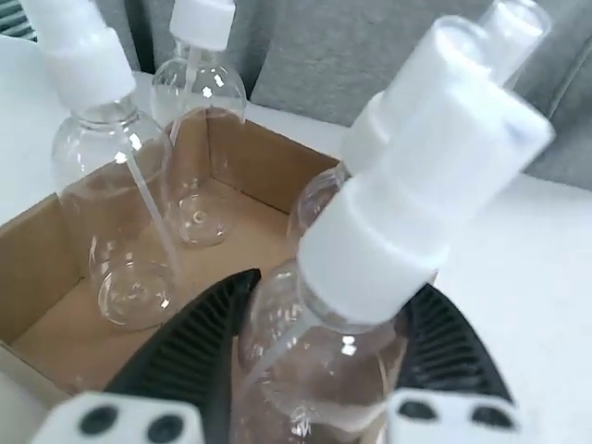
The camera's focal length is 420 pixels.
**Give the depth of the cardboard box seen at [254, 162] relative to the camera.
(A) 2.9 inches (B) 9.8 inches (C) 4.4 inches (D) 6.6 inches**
(B)

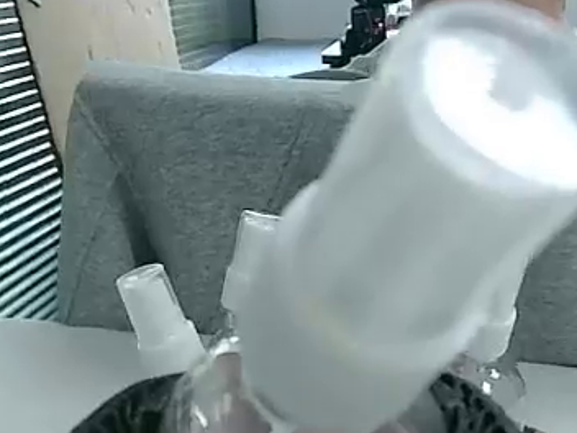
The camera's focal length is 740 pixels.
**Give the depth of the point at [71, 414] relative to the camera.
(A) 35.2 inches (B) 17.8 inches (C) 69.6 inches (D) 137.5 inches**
(B)

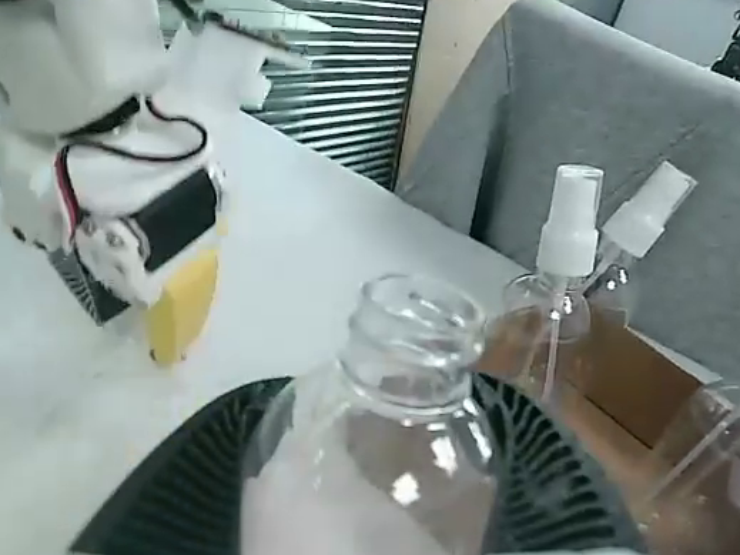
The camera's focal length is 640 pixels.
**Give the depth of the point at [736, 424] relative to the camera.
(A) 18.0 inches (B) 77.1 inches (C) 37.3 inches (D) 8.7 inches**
(D)

